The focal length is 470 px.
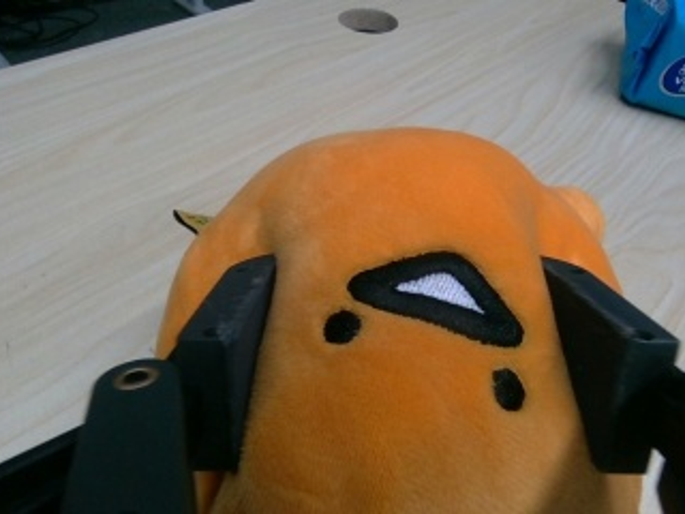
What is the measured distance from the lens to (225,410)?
7.0 centimetres

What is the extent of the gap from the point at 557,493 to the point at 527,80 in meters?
0.33

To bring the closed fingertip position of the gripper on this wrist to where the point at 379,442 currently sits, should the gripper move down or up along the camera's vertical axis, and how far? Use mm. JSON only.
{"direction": "down", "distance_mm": 21}

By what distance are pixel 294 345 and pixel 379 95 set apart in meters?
0.26

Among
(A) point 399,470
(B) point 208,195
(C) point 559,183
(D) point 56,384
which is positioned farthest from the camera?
(C) point 559,183

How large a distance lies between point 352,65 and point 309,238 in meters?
0.28

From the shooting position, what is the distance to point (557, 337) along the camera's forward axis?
3.26 inches

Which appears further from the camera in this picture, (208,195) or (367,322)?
(208,195)

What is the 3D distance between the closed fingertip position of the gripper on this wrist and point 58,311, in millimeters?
148

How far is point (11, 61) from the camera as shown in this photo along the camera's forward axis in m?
1.55

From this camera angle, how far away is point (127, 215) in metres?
0.22

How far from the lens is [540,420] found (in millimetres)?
74

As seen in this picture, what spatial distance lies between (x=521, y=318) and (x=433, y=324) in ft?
0.05

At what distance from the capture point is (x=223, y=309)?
76mm

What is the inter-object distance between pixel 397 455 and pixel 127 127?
26.0cm

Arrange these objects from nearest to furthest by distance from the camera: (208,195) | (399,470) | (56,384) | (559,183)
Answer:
(399,470) < (56,384) < (208,195) < (559,183)

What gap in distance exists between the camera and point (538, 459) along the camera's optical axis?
71mm

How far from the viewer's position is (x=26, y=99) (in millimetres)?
280

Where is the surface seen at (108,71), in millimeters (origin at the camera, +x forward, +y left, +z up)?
(306, 152, 120)

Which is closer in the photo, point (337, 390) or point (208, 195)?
point (337, 390)

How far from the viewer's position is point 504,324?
8.1cm

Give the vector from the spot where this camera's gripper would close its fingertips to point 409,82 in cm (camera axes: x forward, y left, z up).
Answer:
(20.7, -3.3, 12.8)

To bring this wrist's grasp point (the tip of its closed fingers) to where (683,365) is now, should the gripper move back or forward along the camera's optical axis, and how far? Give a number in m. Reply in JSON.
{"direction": "forward", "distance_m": 0.071}

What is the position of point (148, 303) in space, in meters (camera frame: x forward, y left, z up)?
(0.192, 0.079, -0.019)

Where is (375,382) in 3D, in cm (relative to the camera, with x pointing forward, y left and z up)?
(7.5, -0.5, -2.0)

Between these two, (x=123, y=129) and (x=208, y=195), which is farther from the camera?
(x=123, y=129)

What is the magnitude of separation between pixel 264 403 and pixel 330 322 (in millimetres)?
18
